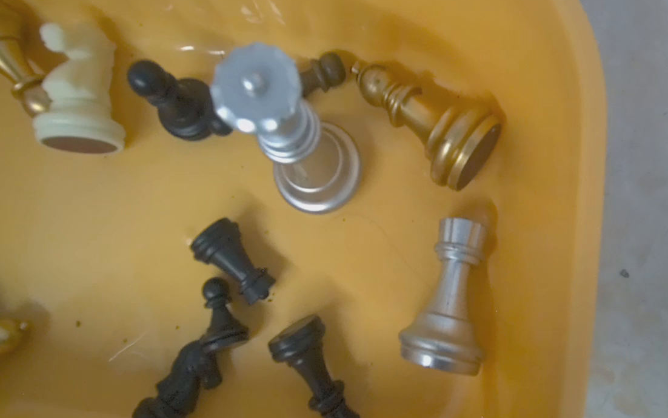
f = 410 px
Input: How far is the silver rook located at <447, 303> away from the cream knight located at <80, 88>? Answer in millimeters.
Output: approx. 142 millimeters
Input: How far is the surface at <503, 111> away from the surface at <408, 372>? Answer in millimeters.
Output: approx. 93 millimeters
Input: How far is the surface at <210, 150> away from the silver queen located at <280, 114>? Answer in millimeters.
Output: approx. 81 millimeters
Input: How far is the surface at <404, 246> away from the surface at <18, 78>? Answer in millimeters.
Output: approx. 146 millimeters
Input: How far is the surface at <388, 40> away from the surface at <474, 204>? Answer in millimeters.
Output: approx. 62 millimeters
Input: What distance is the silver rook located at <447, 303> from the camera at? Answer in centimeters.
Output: approx. 13.0 centimeters
